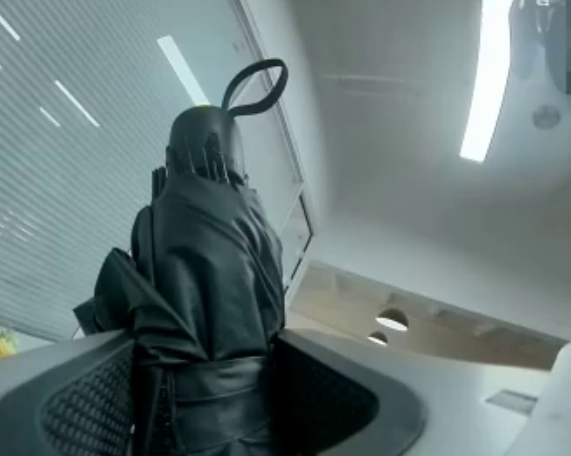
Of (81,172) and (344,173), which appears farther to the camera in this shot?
(344,173)

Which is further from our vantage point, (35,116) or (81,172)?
(81,172)

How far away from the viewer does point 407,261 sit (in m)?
2.633

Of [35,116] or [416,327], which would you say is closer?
[35,116]

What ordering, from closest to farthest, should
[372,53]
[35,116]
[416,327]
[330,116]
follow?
[35,116] < [372,53] < [330,116] < [416,327]

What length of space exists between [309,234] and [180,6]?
2563mm

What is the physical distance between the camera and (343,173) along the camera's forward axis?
2.952m

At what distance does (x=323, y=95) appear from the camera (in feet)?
7.372

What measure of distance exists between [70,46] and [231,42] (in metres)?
0.798

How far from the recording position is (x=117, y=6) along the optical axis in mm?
548

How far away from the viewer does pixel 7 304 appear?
1.624ft

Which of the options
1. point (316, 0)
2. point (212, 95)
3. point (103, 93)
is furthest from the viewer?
point (316, 0)

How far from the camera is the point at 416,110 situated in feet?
6.783

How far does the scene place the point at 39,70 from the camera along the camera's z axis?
42.0 centimetres

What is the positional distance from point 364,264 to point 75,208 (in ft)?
8.397

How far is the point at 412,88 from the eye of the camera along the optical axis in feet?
6.322

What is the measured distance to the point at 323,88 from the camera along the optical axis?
2.193 metres

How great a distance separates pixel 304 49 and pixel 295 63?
0.200 meters

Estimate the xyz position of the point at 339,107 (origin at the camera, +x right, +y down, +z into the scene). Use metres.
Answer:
(0.532, -1.080, 2.333)

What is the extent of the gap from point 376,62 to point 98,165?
2099mm

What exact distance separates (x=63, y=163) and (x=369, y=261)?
2671mm

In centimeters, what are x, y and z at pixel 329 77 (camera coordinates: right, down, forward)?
(42.5, -125.9, 210.7)

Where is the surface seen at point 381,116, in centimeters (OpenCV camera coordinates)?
(87.1, -94.5, 223.5)
